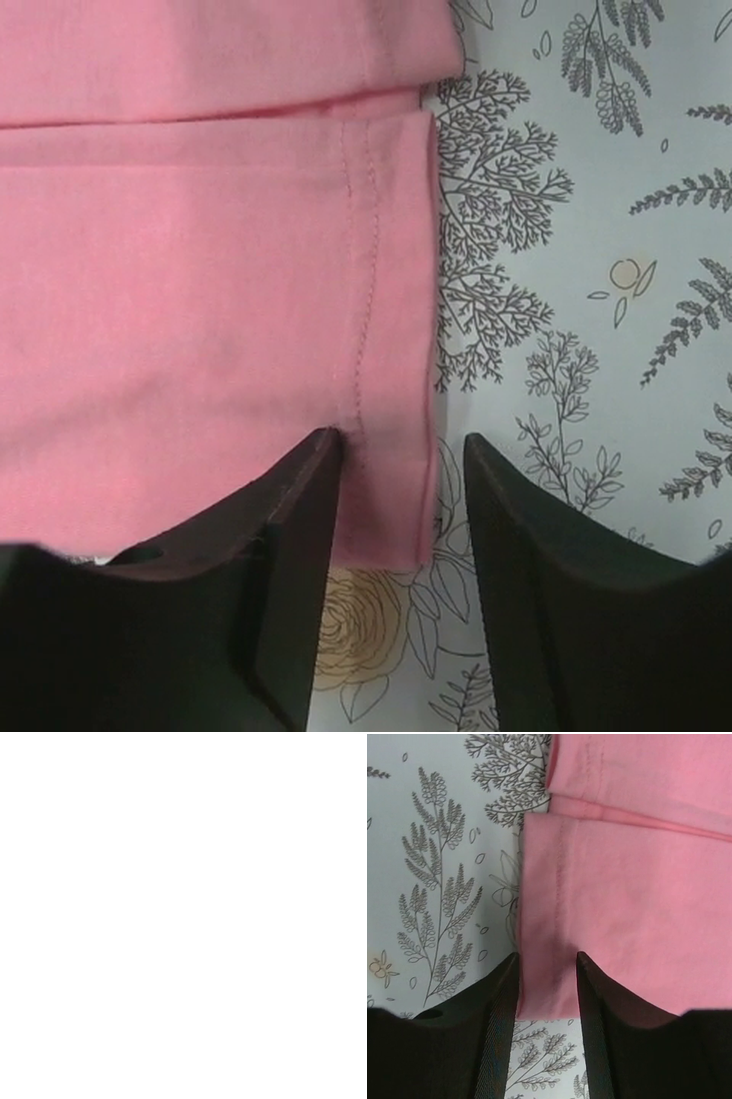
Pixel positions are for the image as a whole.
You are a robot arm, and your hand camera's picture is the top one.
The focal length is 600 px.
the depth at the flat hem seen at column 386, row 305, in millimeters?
153 millimeters
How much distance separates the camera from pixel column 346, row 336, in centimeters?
15.4 centimeters
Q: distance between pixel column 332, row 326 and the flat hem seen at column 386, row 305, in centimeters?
1.5 centimeters
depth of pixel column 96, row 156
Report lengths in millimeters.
164 millimeters
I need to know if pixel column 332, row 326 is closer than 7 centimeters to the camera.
nope
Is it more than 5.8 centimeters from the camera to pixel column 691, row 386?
yep
